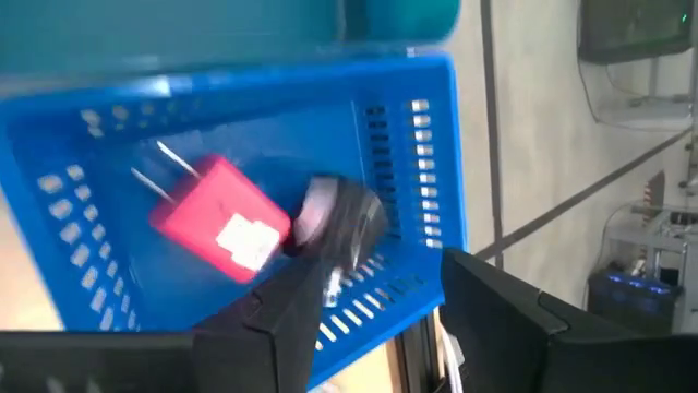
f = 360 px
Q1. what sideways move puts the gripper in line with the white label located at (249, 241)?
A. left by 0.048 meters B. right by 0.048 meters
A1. A. left by 0.048 meters

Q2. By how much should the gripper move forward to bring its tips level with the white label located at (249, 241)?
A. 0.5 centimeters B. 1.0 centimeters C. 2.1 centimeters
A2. C. 2.1 centimeters

